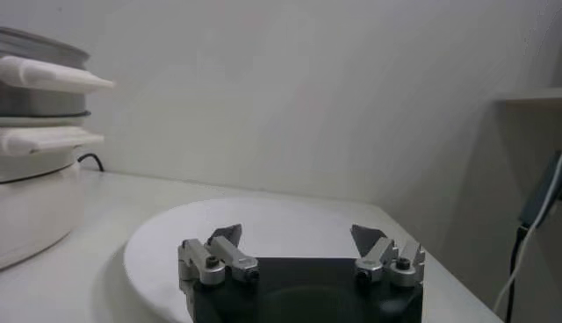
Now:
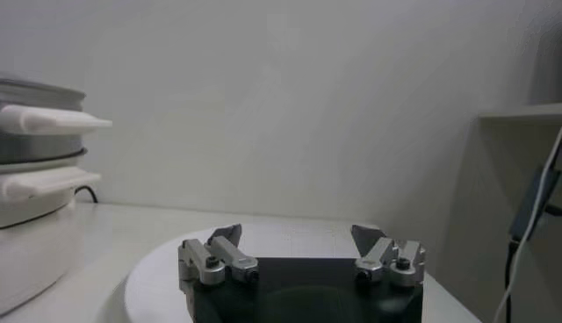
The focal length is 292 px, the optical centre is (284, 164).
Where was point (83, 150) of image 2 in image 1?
[87, 112]
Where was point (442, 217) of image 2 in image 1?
[449, 202]
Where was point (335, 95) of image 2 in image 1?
[347, 71]
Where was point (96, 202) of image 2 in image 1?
[102, 170]
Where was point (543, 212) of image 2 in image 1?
[557, 200]
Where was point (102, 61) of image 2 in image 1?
[109, 26]
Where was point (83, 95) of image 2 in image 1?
[87, 55]
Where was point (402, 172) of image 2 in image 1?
[411, 154]
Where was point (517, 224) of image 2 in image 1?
[528, 210]
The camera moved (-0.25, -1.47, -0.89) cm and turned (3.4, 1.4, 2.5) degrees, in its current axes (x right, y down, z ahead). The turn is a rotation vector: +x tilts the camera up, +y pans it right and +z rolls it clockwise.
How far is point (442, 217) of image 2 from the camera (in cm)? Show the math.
In image 1: (449, 202)
Lens distortion: small
Corrected for the turn = (449, 202) rotated by (-3.4, -1.4, -2.5) degrees = (443, 212)
Parallax in y = 212 - 217 = -5 px, too small to triangulate
Depth ~ 72.1 cm
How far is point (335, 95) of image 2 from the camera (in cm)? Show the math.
In image 1: (347, 71)
Lens distortion: small
Corrected for the turn = (347, 71) rotated by (-3.4, -1.4, -2.5) degrees = (335, 88)
Parallax in y = 88 - 95 = -7 px, too small to triangulate
Depth ~ 64.8 cm
